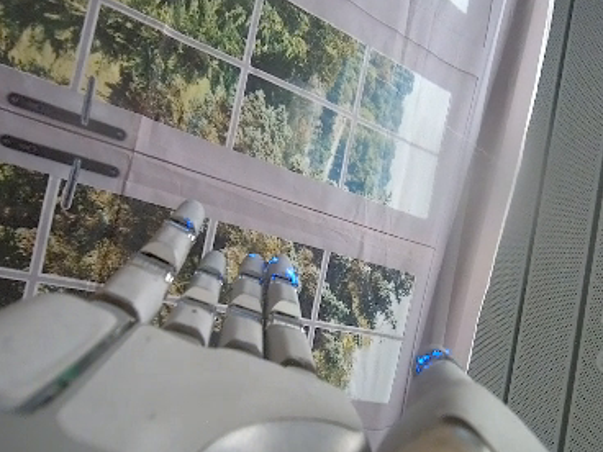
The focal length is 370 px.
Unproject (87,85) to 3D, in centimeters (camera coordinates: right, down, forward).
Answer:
(-27.0, -16.1, 47.5)

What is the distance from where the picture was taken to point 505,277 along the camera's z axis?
148.5 cm

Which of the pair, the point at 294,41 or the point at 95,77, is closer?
the point at 95,77

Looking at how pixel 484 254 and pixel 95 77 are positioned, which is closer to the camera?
pixel 95 77

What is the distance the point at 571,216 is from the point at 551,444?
778 millimetres

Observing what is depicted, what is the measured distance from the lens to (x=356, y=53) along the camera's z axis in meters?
0.655

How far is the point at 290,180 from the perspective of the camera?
0.596 m

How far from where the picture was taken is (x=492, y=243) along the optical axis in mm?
759

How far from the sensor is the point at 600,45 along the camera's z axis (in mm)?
1569

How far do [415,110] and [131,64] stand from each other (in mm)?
484

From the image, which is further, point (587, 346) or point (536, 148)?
point (536, 148)

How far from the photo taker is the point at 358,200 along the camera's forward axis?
2.140ft

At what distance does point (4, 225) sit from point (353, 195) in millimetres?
495

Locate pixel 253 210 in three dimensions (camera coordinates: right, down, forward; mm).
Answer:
(-75, -20, 568)

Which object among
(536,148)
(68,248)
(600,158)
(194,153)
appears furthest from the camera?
(536,148)

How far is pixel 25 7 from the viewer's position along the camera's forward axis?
0.450m

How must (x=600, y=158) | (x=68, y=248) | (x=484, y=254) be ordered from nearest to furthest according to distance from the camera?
(x=68, y=248) → (x=484, y=254) → (x=600, y=158)

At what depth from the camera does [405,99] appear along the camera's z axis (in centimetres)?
70.0

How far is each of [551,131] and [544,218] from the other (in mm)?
366

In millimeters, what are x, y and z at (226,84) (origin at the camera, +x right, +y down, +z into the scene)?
(-110, -189, 556)

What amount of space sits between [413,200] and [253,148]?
1.063 ft

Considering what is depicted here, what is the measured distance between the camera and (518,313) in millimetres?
1455

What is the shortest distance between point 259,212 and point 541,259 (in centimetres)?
136.3
